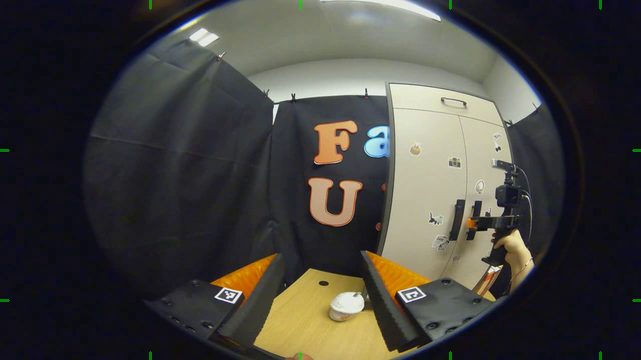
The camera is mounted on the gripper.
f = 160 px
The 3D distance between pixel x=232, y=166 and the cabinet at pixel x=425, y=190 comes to eight hundred forty-five millimetres.
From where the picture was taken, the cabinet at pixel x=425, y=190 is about four hundred millimetres away.
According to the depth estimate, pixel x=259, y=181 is nine hundred sixty-nine millimetres from the camera.
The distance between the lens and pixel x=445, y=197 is three hundred seventy-two millimetres.
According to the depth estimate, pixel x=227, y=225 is six hundred eighty-five millimetres from the camera.
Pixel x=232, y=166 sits seven hundred forty-two millimetres from the camera.
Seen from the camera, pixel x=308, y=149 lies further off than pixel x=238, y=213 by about three hundred thirteen millimetres.
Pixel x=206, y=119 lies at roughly five hundred thirty-seven millimetres from the camera.
